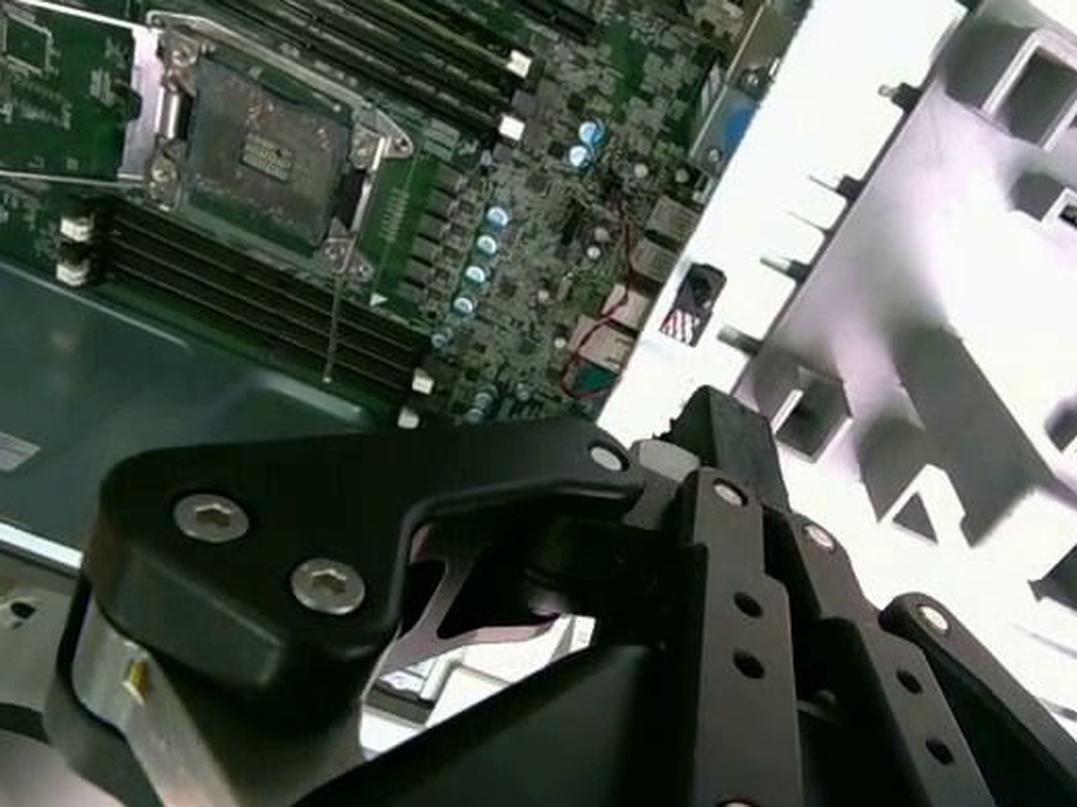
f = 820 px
Question: Does the chip at pixel (268, 156) surpass 3.8 centimeters in width? (yes/no)
Answer: Yes

